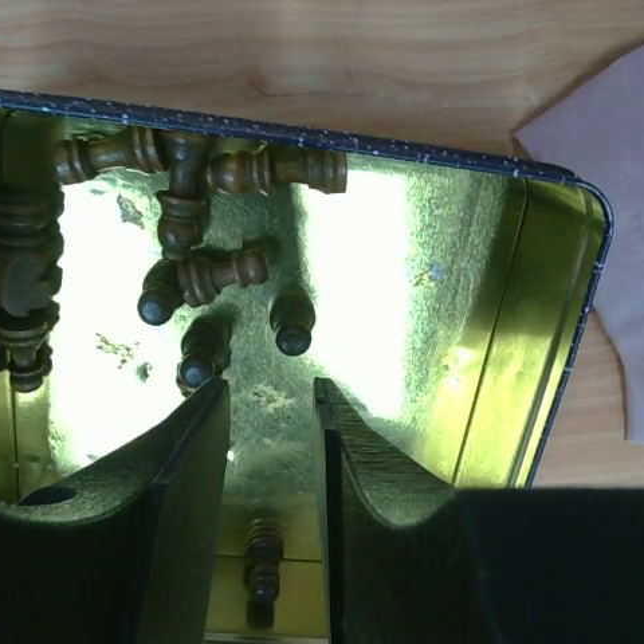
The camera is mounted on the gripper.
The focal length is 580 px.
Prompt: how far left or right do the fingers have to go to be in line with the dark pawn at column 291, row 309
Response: Right by 0.2 in

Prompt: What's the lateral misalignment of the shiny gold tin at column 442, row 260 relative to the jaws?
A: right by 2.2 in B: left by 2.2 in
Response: A

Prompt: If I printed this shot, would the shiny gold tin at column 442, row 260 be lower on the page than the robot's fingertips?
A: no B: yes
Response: A

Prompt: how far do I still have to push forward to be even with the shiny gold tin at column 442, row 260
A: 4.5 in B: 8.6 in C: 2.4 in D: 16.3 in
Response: C

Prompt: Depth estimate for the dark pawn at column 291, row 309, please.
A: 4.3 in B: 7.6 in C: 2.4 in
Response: B

